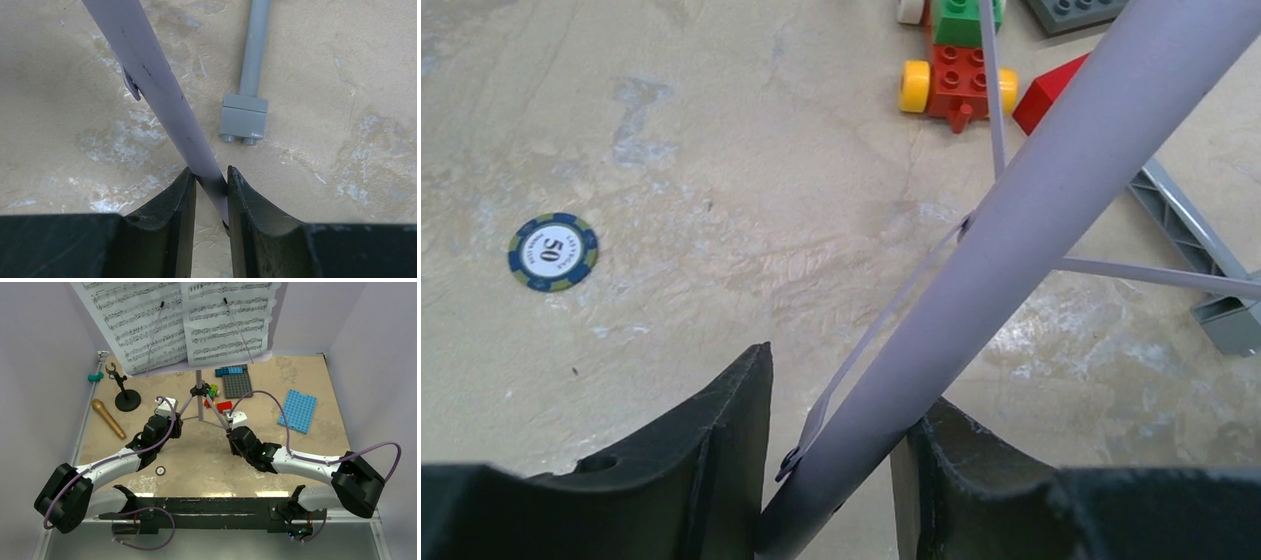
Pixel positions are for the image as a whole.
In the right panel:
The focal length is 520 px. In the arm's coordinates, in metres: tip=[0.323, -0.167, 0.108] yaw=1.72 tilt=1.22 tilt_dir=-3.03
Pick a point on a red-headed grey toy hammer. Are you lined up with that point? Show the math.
Red-headed grey toy hammer: at (1200, 254)
Going straight down, the gripper lands at: (817, 401)
Offset right in the image ≈ 0.198 m
Offset up in the image ≈ 0.076 m
Image right, in the arm's axes = (cos(yaw), sin(yaw)) = (cos(1.72), sin(1.72)) = (-0.149, 0.989)
Image up, in the arm's axes = (-sin(yaw), cos(yaw)) = (-0.989, -0.149)
Move = offset right * image right + offset up * image up = 0.198 * (-0.149, 0.989) + 0.076 * (-0.989, -0.149) = (-0.105, 0.184) m
New position = tip + move = (0.323, -0.167) + (-0.105, 0.184) = (0.218, 0.017) m
Distance to move = sqrt((-0.105)^2 + 0.184^2) = 0.212 m
Lined up (within 0.02 m)? 0.212 >= 0.02, so no
